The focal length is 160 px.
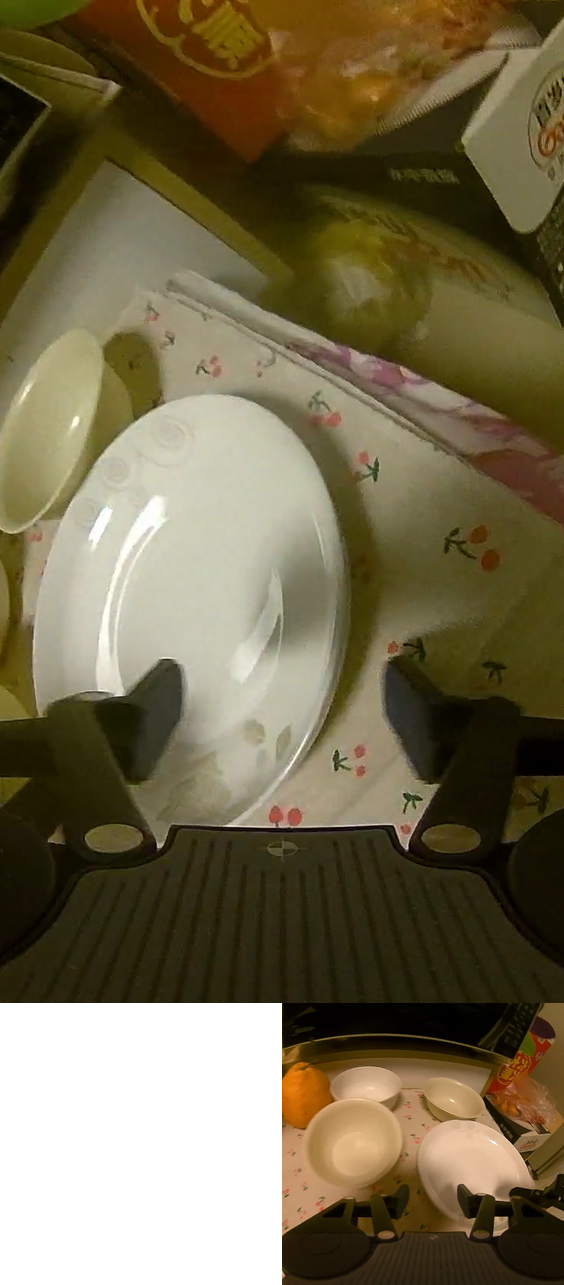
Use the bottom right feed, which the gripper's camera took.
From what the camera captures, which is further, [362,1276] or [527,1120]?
[527,1120]

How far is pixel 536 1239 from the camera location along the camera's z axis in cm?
4.4

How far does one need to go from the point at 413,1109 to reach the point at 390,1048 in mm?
123

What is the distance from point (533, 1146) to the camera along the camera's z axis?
55.0 cm

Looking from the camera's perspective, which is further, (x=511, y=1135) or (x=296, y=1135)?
(x=511, y=1135)

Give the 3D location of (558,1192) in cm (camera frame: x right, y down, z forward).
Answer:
(11.9, 4.2, 9.9)

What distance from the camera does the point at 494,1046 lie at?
0.810 ft

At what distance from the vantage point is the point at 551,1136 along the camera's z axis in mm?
534

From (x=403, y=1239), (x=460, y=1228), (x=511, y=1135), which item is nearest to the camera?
(x=403, y=1239)

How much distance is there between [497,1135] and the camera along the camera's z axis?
246 millimetres

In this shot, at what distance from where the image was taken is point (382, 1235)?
57mm

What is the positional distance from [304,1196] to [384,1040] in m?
0.28

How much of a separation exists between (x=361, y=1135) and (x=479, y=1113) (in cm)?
18.9

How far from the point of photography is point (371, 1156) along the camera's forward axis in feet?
0.67

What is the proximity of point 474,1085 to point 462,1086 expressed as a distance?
4.29 inches

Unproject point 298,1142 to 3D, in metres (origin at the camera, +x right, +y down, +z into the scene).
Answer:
(-0.183, -0.005, 0.185)

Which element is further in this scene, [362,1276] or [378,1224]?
[378,1224]

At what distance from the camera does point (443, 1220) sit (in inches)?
6.70

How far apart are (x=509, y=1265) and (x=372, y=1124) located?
19.5 centimetres

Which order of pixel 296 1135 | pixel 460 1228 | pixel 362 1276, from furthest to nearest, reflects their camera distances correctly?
pixel 296 1135
pixel 460 1228
pixel 362 1276

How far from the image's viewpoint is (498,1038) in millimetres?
227

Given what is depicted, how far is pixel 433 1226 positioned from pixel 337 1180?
0.12 m

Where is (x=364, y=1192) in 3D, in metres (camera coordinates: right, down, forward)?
(-0.068, 0.056, 0.172)
